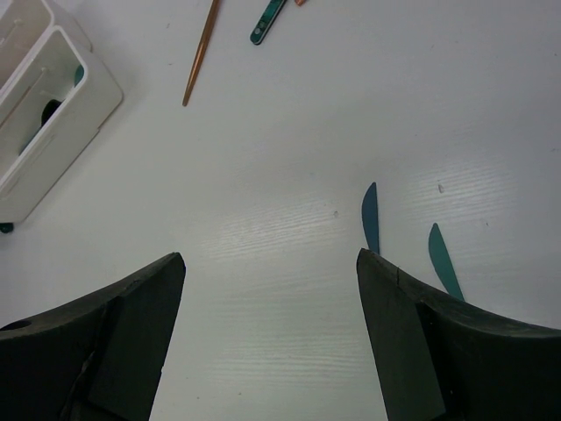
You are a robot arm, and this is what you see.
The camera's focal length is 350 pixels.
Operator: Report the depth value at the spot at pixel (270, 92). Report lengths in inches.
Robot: 14.0 inches.
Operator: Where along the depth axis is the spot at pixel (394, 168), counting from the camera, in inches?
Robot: 11.9 inches.
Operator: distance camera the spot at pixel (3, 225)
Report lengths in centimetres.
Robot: 48.4 centimetres.
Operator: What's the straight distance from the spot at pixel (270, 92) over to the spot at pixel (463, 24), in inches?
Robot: 7.2 inches.
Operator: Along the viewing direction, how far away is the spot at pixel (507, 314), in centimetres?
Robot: 26.2 centimetres.
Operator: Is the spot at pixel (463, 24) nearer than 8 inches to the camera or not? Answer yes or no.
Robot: No.
